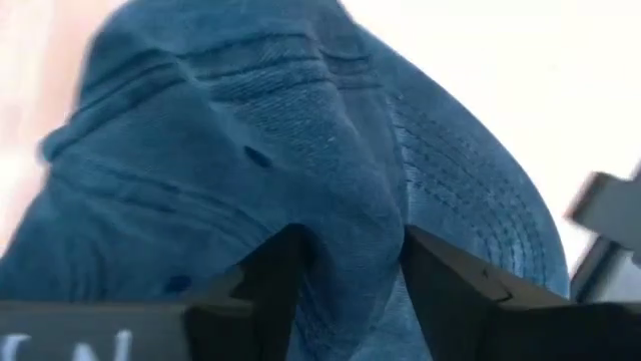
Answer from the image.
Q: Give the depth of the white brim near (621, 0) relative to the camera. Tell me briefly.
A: I don't see a white brim.
